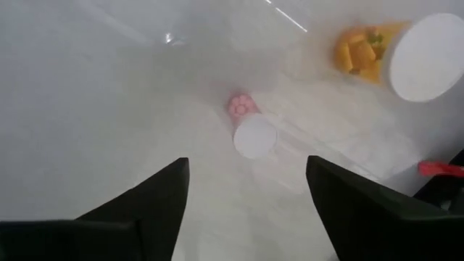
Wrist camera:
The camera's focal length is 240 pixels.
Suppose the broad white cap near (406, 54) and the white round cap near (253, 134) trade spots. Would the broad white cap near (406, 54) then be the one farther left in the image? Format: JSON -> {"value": "yes"}
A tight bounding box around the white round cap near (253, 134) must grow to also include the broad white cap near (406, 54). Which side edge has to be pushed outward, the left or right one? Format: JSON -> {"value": "right"}
